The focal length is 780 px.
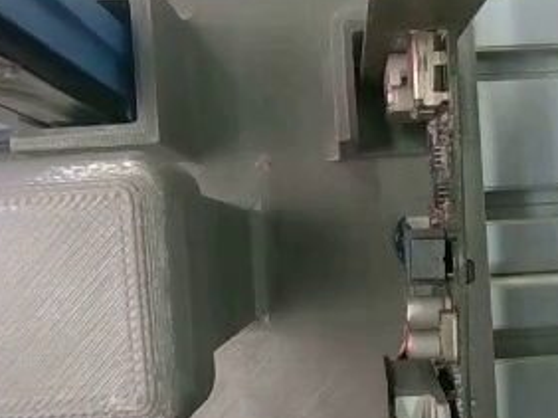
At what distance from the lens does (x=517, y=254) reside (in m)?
0.22

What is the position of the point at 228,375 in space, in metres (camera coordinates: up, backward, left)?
(-0.046, -0.217, 0.014)

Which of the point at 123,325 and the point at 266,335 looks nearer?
the point at 123,325

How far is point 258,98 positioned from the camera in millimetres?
219

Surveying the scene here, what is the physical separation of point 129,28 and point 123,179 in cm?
11.0

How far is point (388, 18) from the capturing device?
12.2 centimetres

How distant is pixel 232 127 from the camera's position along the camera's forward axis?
219mm

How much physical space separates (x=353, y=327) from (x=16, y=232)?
148 mm

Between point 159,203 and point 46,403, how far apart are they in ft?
0.07

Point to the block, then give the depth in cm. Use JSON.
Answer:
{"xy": [42, 300], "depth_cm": 7.6}

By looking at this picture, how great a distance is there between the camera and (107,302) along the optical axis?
76mm

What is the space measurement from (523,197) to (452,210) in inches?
3.51

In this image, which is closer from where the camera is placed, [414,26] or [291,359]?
[414,26]

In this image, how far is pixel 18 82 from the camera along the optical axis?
14.1 centimetres

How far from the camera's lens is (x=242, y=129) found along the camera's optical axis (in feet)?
0.72

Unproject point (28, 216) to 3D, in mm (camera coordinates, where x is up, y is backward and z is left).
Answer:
(-1, -78, 23)

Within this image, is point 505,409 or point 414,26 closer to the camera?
point 414,26

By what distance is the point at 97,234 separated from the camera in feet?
0.25
